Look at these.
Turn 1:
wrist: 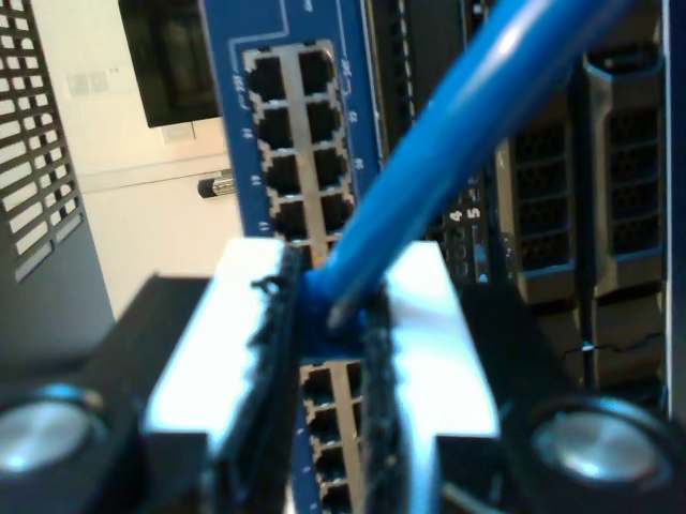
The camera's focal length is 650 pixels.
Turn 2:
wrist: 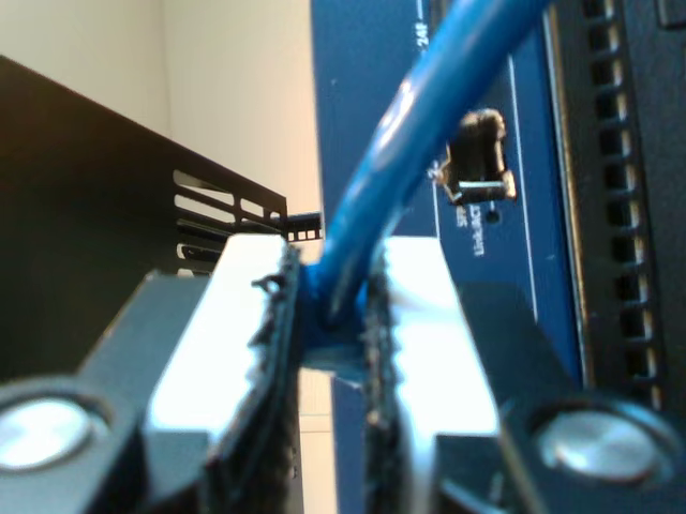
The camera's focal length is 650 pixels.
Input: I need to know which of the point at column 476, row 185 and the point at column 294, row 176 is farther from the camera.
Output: the point at column 294, row 176
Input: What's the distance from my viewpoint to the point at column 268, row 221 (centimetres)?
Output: 58.6 cm
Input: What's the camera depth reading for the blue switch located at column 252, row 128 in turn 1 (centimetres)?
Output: 19.5 cm
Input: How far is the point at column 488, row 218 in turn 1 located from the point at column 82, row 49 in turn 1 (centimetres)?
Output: 248.6 cm
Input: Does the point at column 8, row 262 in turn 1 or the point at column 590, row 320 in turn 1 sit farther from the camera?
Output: the point at column 8, row 262 in turn 1
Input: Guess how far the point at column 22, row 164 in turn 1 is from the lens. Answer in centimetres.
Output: 45.7 cm
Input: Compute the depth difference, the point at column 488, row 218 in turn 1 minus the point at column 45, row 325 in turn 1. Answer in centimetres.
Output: -23.2 cm
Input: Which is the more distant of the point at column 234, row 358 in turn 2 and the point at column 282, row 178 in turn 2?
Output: the point at column 282, row 178 in turn 2
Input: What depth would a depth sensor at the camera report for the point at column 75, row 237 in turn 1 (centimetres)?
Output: 54.2 cm
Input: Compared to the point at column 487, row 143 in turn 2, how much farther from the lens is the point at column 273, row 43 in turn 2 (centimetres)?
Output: 288.6 cm
